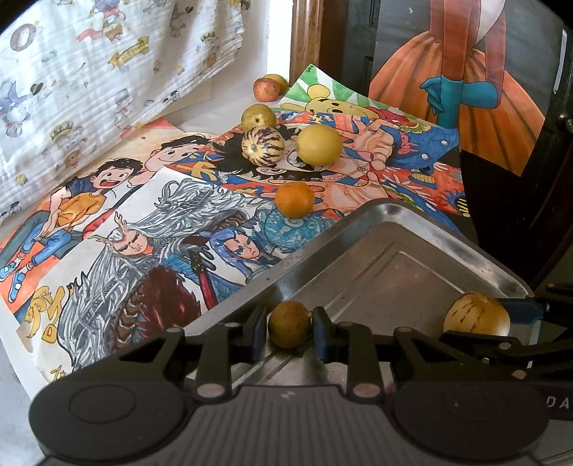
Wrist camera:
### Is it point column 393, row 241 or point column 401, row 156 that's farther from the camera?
Point column 401, row 156

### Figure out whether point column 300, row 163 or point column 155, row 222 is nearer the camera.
Point column 155, row 222

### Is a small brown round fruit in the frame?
Yep

